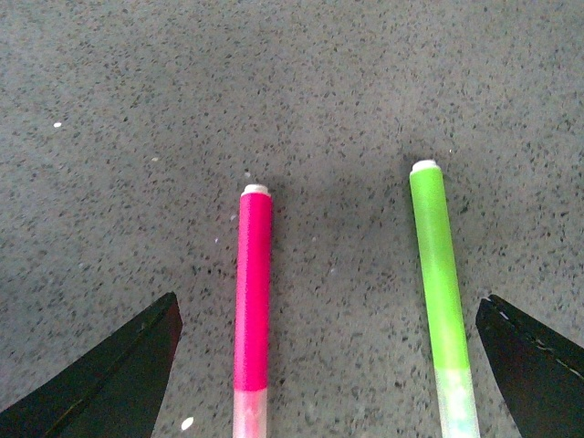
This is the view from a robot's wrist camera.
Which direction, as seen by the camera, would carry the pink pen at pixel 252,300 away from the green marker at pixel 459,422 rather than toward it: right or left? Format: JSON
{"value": "left"}
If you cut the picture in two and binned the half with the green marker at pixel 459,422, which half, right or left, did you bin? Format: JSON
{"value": "right"}
